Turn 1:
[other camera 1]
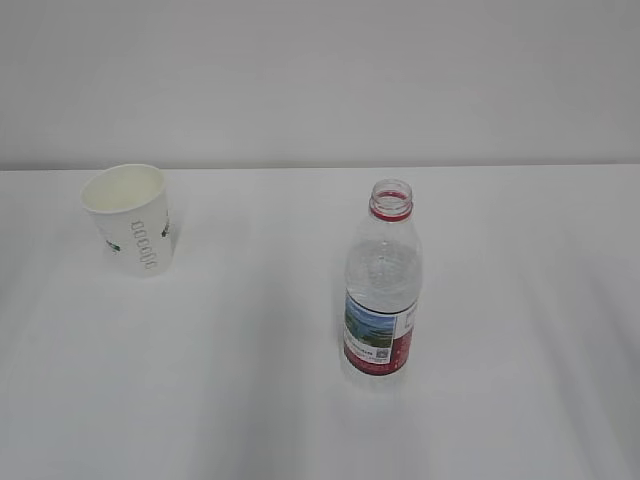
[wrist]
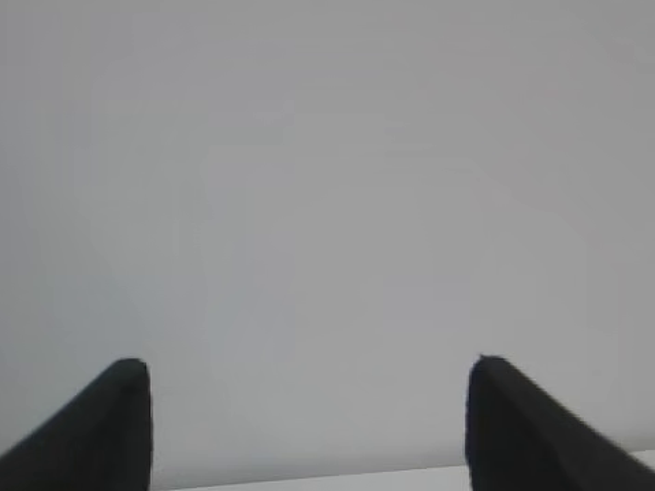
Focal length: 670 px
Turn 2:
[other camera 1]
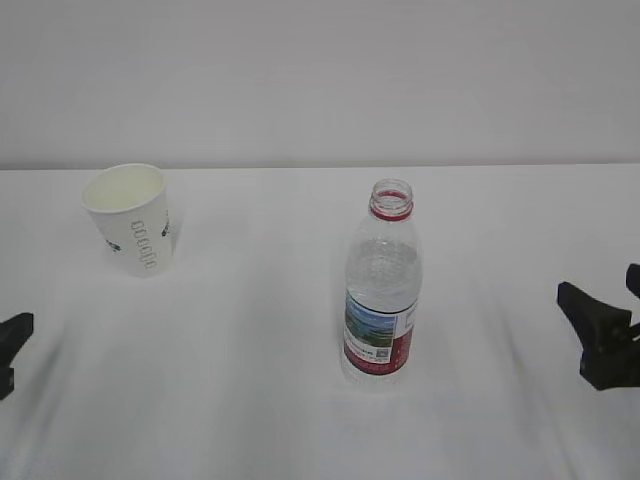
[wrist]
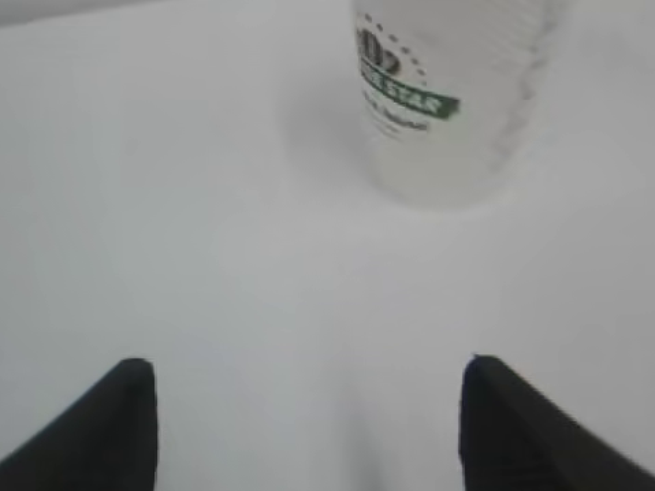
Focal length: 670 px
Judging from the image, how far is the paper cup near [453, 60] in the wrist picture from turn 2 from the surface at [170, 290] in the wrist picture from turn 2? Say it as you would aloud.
One hundred twenty-seven millimetres.
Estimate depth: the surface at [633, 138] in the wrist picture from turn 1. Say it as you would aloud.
Four hundred seventy-eight millimetres.
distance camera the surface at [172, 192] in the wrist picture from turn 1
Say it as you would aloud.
Four hundred ninety-five millimetres.
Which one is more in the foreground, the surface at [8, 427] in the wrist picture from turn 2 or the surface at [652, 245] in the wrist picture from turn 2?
The surface at [8, 427] in the wrist picture from turn 2.
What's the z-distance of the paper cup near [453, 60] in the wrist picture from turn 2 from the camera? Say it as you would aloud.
Two hundred five millimetres.
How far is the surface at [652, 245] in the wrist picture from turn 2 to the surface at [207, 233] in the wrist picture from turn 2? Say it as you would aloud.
One hundred sixty-four millimetres.
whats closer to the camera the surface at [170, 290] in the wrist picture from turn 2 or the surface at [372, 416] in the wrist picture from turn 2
The surface at [372, 416] in the wrist picture from turn 2.
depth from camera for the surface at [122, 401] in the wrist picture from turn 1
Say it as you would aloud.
One hundred two millimetres.
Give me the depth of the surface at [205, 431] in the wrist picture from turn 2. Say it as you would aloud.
Two hundred six millimetres.
